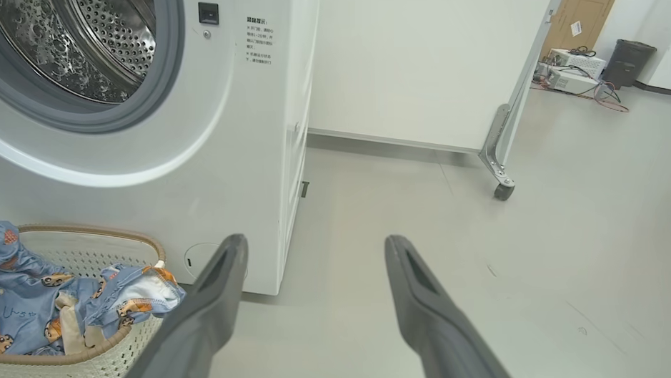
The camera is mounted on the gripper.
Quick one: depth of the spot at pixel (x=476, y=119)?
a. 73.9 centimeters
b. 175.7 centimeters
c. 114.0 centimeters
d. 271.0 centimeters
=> c.
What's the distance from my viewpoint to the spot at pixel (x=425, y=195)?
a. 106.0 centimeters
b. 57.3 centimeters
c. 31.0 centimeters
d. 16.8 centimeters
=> a.
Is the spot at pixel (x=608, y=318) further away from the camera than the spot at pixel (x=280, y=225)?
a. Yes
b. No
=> a.
